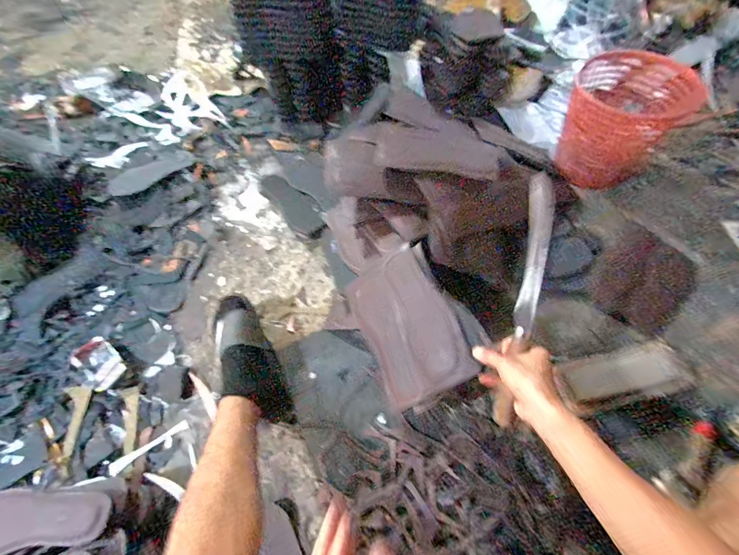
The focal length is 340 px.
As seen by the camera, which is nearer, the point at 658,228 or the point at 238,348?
the point at 238,348

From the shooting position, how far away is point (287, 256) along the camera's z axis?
0.852 m

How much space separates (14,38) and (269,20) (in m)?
1.568

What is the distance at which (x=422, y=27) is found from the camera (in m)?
0.968

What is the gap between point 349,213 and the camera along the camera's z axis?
813 millimetres

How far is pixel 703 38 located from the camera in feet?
4.642

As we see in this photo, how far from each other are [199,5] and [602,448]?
2.258 meters

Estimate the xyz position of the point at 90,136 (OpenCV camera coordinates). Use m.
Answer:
(-0.845, -0.428, 1.028)

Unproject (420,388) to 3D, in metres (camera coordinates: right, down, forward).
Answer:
(0.082, 0.179, 0.554)

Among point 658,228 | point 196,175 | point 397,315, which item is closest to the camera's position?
point 397,315

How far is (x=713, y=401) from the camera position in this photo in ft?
1.943

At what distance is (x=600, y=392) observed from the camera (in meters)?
0.658

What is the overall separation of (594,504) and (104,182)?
4.020 ft

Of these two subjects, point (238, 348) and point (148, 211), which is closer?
point (238, 348)

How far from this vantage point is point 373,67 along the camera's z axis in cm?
104.2

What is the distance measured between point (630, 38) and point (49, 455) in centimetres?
207.0

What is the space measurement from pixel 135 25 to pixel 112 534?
207.3cm

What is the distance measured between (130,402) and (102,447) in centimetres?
8.7

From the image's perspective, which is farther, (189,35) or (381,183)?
(189,35)

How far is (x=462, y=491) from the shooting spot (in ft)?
1.779

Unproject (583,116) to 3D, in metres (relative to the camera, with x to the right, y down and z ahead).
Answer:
(0.532, -0.400, 0.851)

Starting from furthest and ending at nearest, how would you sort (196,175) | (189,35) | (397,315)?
(189,35)
(196,175)
(397,315)

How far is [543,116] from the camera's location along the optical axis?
1080 mm
